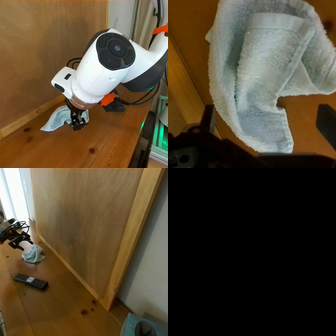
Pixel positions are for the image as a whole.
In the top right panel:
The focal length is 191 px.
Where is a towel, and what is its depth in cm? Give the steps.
Position in the image: (268, 61)
Endpoints: (222, 118), (307, 2)
Size in the image = √((307 − 222)² + (118 − 2)²) = 144 px
True size ≈ 14.3 cm
Distance = focal length × true size ÷ size in the image = 191 × 14.3 ÷ 144 = 19.0 cm
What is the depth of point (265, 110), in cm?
21.8
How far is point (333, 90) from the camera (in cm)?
17.0
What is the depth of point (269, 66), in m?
0.191
